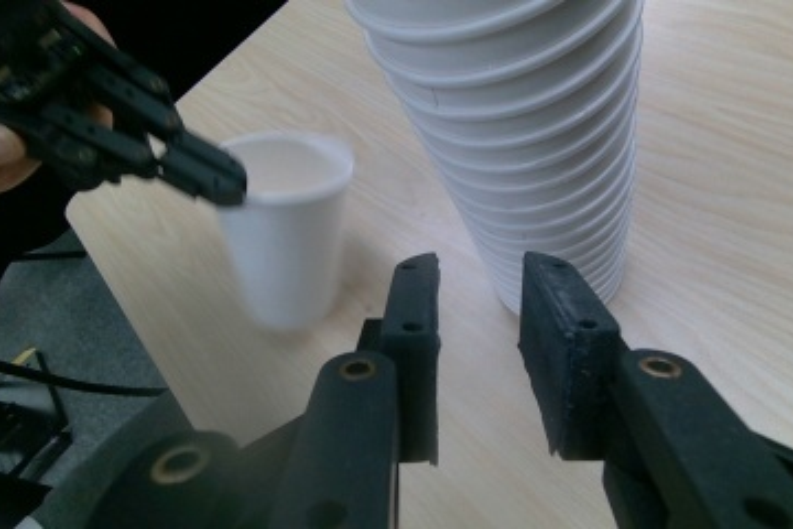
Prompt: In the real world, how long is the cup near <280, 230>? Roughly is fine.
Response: Approximately 14 cm.

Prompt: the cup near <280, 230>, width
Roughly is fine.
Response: Approximately 7 cm.

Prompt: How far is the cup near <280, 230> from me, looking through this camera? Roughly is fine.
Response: Approximately 27 cm.

